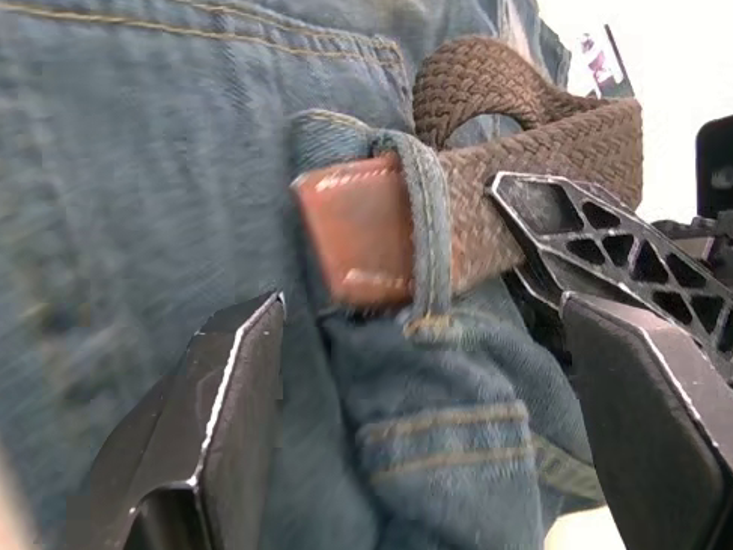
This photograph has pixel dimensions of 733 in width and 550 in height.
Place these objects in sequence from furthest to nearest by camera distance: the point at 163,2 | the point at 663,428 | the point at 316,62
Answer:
the point at 316,62 > the point at 163,2 > the point at 663,428

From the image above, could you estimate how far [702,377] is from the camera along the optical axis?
0.069 meters

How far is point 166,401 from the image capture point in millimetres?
69

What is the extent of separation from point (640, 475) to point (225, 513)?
0.050 meters

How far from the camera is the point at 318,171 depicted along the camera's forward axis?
0.385 feet

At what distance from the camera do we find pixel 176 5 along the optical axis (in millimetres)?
109

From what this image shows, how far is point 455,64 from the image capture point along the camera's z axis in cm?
16.5

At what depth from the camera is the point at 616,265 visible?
0.131 m

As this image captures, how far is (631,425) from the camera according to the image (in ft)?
0.244

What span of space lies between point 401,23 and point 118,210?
0.136 metres

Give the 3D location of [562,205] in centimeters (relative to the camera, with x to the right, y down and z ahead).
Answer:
(4.4, -1.6, 13.3)

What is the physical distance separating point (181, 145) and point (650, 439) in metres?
0.084

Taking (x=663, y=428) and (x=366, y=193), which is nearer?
(x=663, y=428)

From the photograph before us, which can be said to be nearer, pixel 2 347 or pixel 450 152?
pixel 2 347

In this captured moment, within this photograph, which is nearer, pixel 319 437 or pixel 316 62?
pixel 319 437

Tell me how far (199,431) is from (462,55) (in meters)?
0.135

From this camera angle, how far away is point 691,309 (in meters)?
0.136

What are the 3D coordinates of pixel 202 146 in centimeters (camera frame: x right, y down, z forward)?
(-2.9, -2.3, 10.5)

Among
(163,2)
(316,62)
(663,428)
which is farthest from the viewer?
(316,62)

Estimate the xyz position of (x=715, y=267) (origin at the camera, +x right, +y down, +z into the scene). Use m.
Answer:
(0.089, -0.002, 0.149)

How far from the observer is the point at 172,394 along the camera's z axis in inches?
2.74

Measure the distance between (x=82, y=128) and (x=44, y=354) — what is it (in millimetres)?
33

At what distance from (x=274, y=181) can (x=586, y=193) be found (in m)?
0.071
